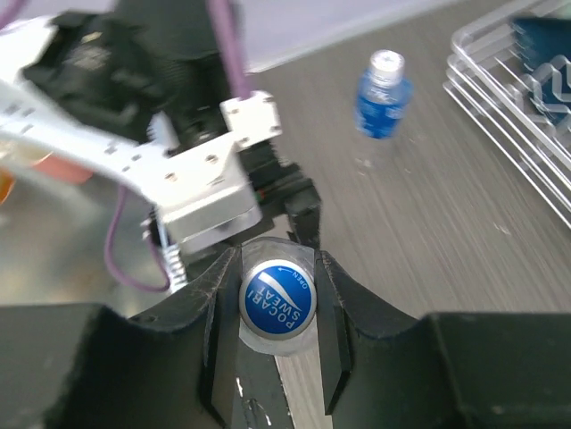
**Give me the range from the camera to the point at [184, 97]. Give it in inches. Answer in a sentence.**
In this image, the depth of the point at [184, 97] is roughly 7.8 inches.

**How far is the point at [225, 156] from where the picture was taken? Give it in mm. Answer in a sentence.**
The distance between the lens and the point at [225, 156] is 156 millimeters.

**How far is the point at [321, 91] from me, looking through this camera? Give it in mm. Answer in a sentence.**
The distance from the camera to the point at [321, 91] is 627 millimeters.

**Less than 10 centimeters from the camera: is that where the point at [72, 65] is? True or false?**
False

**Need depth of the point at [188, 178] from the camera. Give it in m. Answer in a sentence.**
From the lens, the point at [188, 178] is about 0.153 meters away.

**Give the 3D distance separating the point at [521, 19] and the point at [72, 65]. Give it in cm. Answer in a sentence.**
Measured in 3D, the distance from the point at [521, 19] to the point at [72, 65] is 57.4 centimeters.

